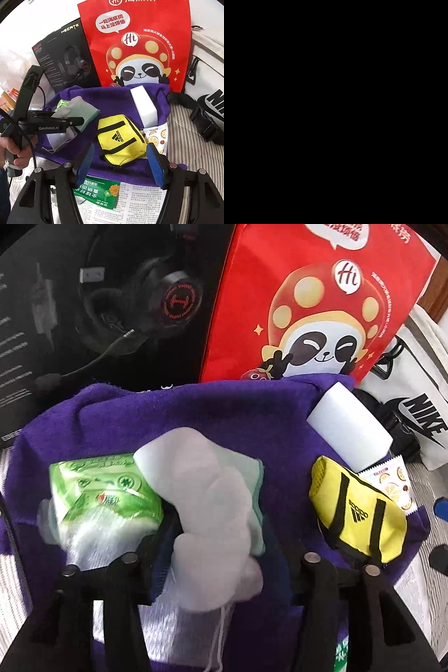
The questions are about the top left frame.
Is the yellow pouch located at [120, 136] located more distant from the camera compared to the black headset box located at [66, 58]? no
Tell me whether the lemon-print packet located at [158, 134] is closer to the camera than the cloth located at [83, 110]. yes
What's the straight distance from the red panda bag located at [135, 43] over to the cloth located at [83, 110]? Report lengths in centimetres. 19.3 cm
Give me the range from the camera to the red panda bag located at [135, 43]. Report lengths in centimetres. 18.4 cm
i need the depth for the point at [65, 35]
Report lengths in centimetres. 20.0 cm
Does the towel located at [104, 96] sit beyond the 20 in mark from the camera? no
